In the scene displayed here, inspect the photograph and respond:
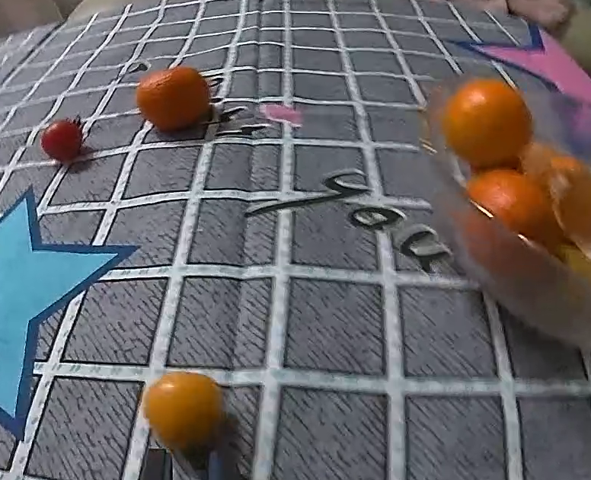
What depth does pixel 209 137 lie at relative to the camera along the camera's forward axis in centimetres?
23.4

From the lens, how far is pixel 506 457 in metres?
0.121

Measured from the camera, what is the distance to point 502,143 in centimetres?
16.0

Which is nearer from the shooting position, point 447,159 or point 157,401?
point 157,401

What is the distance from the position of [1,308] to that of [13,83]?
26.2cm

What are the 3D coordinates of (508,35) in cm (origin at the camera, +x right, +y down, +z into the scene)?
(19.6, -18.9, 36.1)

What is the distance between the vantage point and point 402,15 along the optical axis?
0.375 metres

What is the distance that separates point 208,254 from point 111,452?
8.2cm

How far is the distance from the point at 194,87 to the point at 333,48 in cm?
13.2

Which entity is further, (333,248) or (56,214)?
(56,214)

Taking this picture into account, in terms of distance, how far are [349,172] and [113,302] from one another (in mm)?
117

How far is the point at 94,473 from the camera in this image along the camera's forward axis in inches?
4.53

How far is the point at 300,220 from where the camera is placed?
0.618ft

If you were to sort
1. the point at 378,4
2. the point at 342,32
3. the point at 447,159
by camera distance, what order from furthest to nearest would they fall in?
the point at 378,4
the point at 342,32
the point at 447,159

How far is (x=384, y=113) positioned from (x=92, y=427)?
21.1cm

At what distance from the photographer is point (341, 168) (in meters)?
0.214

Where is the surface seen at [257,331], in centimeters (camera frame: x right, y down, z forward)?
(-1.2, 3.0, 15.1)

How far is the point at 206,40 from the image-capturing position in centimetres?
33.6

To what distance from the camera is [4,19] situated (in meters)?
0.684

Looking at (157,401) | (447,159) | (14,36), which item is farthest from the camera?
(14,36)

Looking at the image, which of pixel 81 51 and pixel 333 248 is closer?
pixel 333 248

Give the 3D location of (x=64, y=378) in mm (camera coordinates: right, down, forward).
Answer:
(-77, 45, 138)

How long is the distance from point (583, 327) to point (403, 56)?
0.234m
